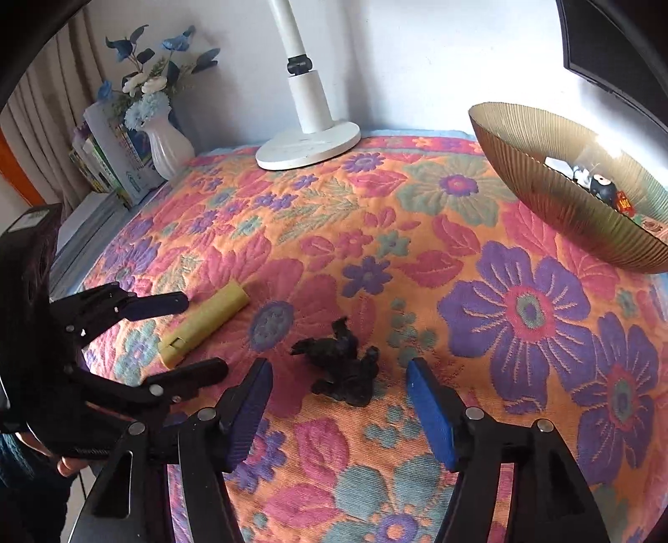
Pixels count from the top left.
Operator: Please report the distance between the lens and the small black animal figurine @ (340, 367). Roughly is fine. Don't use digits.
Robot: Twelve centimetres.
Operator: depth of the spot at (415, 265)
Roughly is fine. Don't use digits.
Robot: Sixteen centimetres.
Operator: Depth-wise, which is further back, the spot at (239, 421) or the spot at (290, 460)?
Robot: The spot at (290, 460).
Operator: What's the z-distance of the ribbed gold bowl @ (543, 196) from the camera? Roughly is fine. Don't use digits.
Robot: Twelve centimetres.
